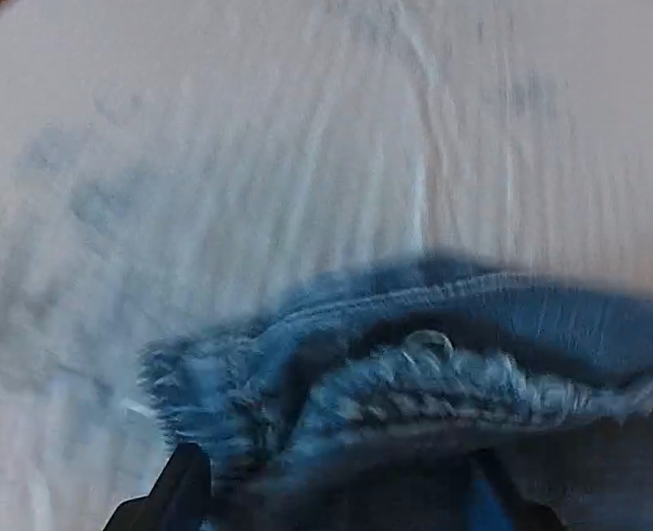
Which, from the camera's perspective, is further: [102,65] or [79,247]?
[102,65]

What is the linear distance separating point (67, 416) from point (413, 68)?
0.691ft

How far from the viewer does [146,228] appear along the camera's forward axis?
18.8 centimetres

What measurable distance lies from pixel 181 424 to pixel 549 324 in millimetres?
106

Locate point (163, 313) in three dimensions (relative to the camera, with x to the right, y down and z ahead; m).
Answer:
(-0.058, 0.016, 0.172)

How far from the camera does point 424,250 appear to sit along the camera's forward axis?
7.10 inches

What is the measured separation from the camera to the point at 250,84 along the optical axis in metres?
0.220

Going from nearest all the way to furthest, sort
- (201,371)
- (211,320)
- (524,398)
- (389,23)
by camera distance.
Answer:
1. (524,398)
2. (201,371)
3. (211,320)
4. (389,23)

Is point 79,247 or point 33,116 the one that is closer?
point 79,247

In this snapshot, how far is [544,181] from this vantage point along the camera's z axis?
195 mm

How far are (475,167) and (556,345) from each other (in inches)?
3.95

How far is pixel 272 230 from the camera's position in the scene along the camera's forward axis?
185mm

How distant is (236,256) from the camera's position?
0.181m

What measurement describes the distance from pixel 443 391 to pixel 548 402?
0.027m

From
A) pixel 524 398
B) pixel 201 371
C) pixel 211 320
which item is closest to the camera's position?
pixel 524 398

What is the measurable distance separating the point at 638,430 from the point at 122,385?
0.593 feet

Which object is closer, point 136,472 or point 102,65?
point 136,472

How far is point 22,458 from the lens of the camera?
148mm

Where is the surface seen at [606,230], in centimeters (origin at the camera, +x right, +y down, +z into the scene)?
(11.6, -1.7, 18.4)

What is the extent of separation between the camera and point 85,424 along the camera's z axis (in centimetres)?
15.4

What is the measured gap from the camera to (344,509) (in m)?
0.131

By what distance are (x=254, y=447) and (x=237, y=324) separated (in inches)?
2.02

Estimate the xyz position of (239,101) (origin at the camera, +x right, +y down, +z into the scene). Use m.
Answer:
(-0.039, -0.075, 0.216)
